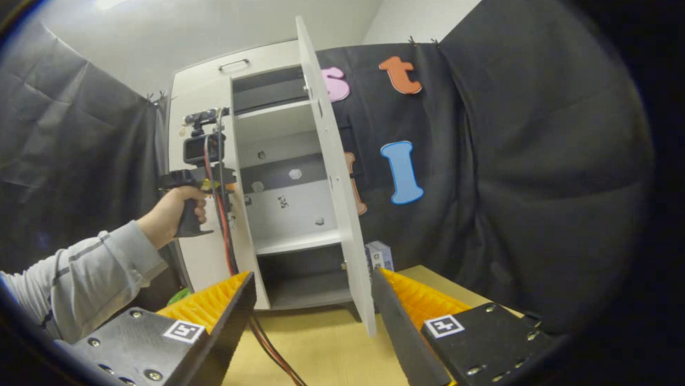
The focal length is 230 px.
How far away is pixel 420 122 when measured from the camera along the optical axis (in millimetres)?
789

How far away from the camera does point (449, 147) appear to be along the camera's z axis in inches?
30.45

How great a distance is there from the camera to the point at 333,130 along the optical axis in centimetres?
29.9

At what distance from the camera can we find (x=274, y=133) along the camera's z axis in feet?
2.243

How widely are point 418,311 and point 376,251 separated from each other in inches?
18.46

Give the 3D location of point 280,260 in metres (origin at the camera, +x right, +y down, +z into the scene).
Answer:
(-0.201, 0.260, 0.698)

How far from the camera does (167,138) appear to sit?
17.87 inches

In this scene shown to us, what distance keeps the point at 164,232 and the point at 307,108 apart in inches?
19.40

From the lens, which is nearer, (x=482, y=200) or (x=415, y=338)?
(x=415, y=338)

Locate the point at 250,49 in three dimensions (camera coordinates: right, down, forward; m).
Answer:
(-0.269, -0.505, 0.512)

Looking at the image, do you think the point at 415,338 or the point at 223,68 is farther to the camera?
the point at 223,68

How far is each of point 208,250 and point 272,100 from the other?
1.827 ft

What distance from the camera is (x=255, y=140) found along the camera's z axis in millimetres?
695

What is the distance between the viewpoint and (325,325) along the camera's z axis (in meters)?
0.515

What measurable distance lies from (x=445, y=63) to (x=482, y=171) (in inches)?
22.97

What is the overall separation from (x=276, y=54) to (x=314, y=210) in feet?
1.893

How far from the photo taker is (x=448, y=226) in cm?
78.7

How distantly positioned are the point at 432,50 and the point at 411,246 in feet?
3.259

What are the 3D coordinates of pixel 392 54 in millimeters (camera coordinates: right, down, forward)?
(249, -686, 806)

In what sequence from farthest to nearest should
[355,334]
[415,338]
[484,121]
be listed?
[484,121] > [355,334] > [415,338]

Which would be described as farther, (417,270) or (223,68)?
(417,270)

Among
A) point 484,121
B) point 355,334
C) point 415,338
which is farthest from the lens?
point 484,121

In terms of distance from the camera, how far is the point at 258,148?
717 mm
